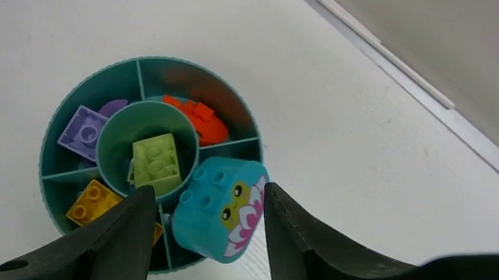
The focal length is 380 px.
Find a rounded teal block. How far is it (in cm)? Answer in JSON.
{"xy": [219, 210], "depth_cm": 21.1}
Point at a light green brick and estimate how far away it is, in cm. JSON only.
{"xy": [156, 162], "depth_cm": 26.8}
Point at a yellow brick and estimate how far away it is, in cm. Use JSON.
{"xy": [92, 201], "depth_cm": 26.5}
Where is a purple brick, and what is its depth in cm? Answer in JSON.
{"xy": [82, 134], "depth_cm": 26.9}
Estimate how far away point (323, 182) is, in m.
0.35
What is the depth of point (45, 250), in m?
0.09
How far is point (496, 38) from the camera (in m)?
0.31
